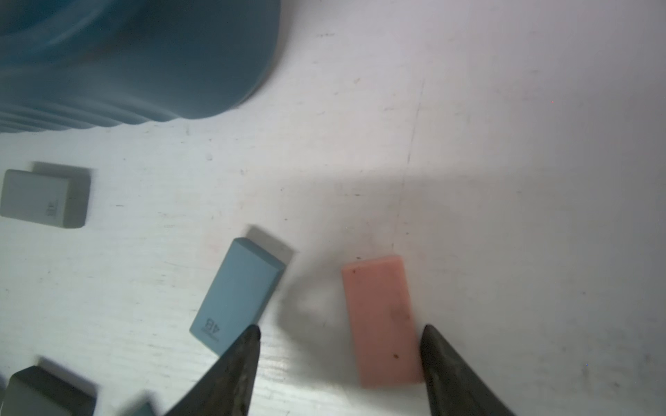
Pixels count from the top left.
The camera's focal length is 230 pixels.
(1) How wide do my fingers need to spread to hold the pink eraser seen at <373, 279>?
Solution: roughly 23 mm
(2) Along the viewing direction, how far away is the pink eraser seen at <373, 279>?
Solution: 88 mm from the camera.
